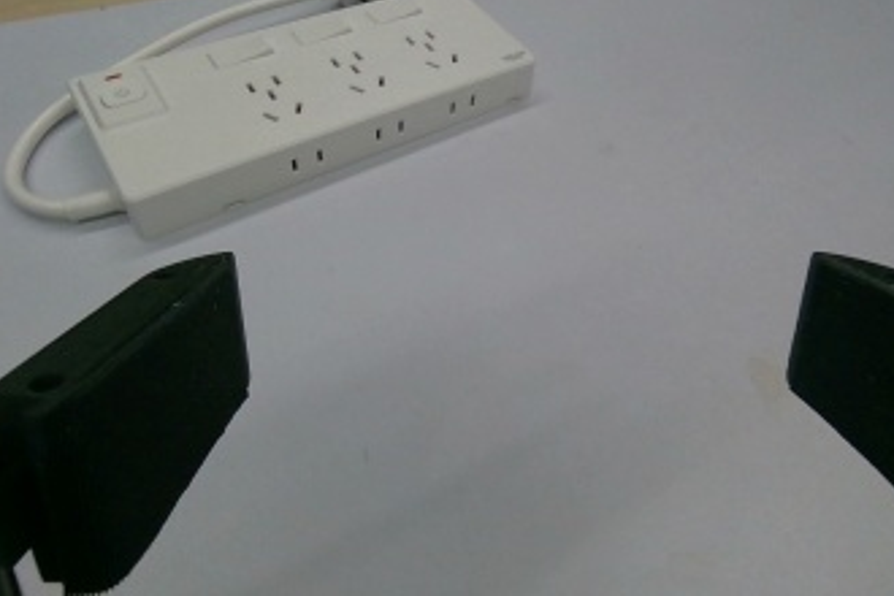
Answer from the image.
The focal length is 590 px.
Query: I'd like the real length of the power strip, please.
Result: About 20.2 centimetres
